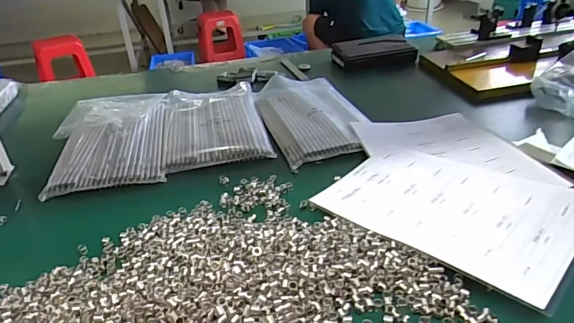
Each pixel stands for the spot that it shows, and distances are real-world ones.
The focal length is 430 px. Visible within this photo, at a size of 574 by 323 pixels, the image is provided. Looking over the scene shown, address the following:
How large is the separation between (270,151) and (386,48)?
1.818 ft

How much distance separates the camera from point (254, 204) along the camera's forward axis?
0.614m

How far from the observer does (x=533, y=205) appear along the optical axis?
1.784 ft

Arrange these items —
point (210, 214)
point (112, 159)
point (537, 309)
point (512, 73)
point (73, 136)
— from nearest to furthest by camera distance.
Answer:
1. point (537, 309)
2. point (210, 214)
3. point (112, 159)
4. point (73, 136)
5. point (512, 73)

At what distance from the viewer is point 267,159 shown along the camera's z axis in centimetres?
73.2

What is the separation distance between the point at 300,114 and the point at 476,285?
1.554ft

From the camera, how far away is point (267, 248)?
50.4 centimetres

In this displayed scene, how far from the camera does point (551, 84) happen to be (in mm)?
879

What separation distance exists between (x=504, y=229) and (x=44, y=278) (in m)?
0.542

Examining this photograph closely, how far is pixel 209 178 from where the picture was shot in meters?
0.685

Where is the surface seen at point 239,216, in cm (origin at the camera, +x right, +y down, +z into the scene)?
(-6.5, 7.6, 59.0)

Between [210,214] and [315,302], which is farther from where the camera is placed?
[210,214]

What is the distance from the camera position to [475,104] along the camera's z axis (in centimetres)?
92.2

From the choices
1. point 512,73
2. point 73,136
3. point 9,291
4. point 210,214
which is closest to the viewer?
point 9,291

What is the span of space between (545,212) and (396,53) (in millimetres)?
687

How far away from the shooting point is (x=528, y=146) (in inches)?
26.65

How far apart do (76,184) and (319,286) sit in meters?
0.435

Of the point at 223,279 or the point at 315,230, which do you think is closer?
the point at 223,279

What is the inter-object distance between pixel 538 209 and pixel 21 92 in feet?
3.810

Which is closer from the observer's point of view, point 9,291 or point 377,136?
point 9,291

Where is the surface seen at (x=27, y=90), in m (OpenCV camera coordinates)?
(-0.668, -0.182, 1.109)

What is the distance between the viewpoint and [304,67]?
1.129 m

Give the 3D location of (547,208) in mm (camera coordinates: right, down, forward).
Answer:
(325, 58, 537)
